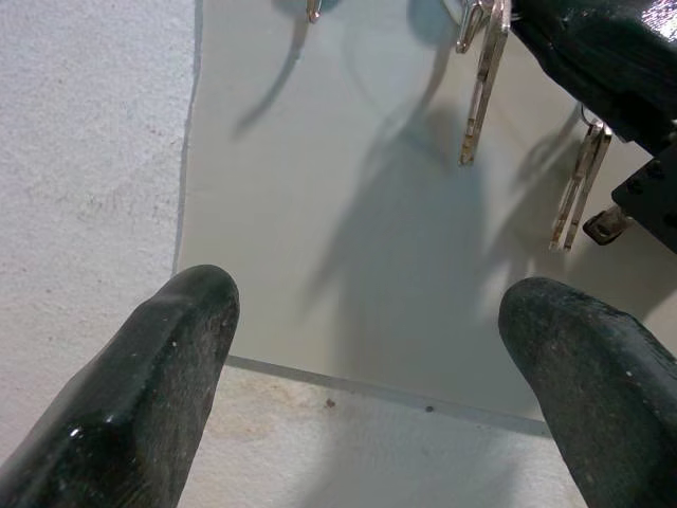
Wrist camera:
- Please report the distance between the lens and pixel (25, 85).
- Roughly 203 mm.
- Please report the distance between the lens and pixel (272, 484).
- Roughly 256 mm.
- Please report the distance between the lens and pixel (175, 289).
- Roughly 82 mm.
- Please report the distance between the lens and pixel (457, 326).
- Roughly 218 mm.
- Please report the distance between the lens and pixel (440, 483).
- Roughly 249 mm.
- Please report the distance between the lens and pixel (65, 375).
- Roughly 244 mm.
